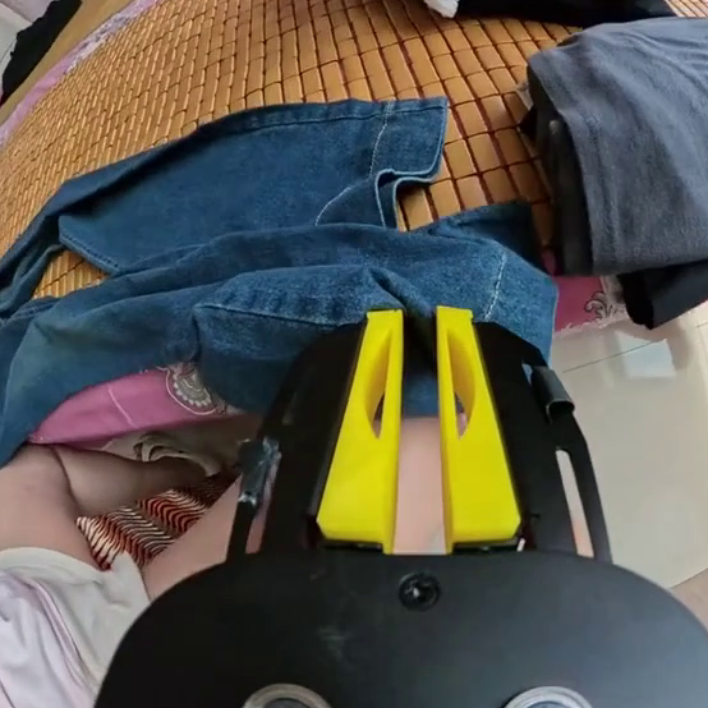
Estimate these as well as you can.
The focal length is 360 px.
the surface at (697, 292) vs the surface at (297, 124) closest - the surface at (697, 292)
the surface at (577, 198) vs the surface at (536, 484) closest - the surface at (536, 484)
the surface at (675, 35) vs the surface at (197, 77) closest - the surface at (675, 35)
the surface at (248, 107) depth estimate - 32.1 cm
